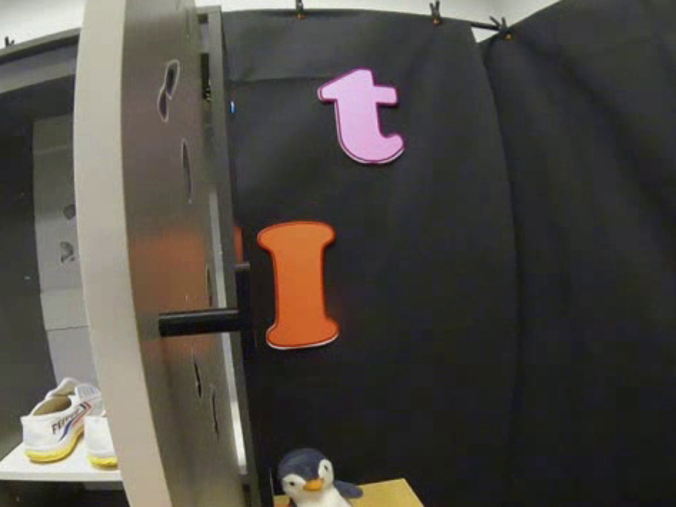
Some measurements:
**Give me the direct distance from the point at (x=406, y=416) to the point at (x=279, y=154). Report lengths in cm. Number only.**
70.0

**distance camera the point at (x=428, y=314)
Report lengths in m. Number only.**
0.990

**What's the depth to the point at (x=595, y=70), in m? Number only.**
0.801

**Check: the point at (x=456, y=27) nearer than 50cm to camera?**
No

